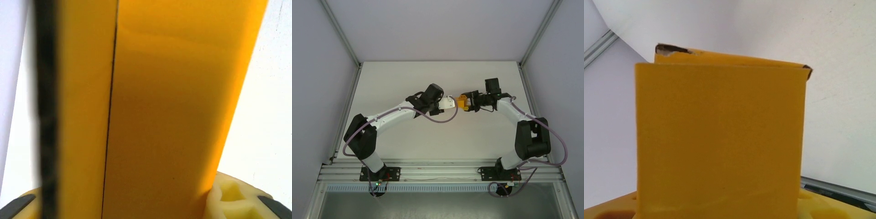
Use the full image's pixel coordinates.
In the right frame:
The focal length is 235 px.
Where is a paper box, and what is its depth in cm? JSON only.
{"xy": [718, 157], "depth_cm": 5.9}
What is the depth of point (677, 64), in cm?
5.6
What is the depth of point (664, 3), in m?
0.339
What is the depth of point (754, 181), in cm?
6.1
